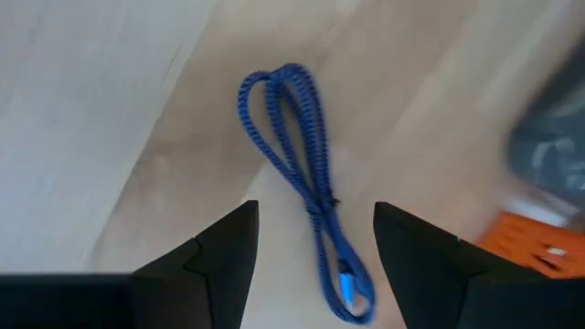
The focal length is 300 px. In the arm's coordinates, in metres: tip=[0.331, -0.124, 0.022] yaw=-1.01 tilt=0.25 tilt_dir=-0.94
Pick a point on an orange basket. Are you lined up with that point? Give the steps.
Orange basket: pixel (543, 247)
Where the gripper would land: (296, 179)
Error right in the image ≈ 0.125 m
Error up in the image ≈ -0.037 m
Image right, in the arm's axes = (cos(yaw), sin(yaw)) = (cos(-1.01), sin(-1.01)) = (0.532, -0.847)
Image up, in the arm's axes = (-sin(yaw), cos(yaw)) = (0.847, 0.532)
Move = error right × image right + error up × image up = 0.125 × (0.532, -0.847) + (-0.037) × (0.847, 0.532) = (0.035, -0.126) m
New position = tip + move = (0.331, -0.124) + (0.035, -0.126) = (0.366, -0.250) m
Length of the move = √(0.035² + (-0.126)²) = 0.131 m
Lined up (within 0.02 m)? 0.131 ≥ 0.02, so no
